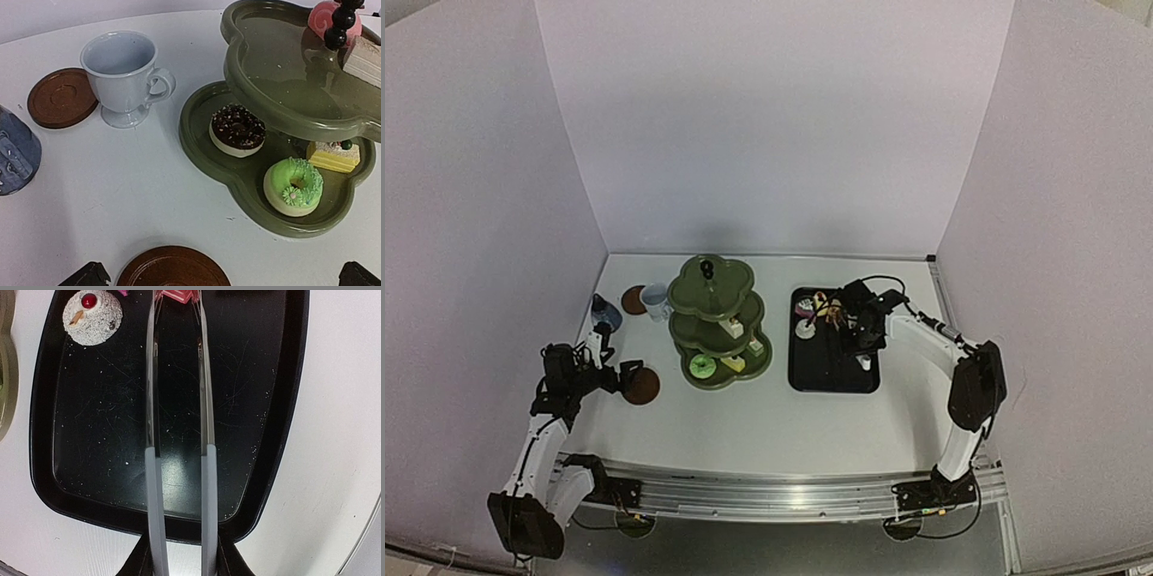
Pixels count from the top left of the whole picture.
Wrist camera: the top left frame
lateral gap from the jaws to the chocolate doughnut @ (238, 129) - Right by 1.7 cm
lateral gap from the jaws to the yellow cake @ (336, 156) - Right by 13.8 cm
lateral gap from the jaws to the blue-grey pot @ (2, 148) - Left by 20.3 cm
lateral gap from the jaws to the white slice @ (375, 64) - Right by 15.0 cm
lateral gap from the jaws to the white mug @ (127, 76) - Left by 9.6 cm
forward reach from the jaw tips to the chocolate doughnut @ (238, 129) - 23.6 cm
